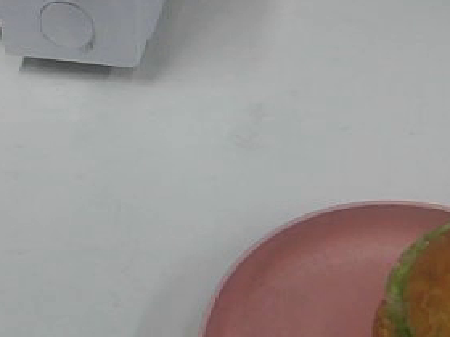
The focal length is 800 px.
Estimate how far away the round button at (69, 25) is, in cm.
50.4
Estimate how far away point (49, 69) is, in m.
0.543
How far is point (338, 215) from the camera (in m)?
0.423
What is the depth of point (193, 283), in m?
0.426
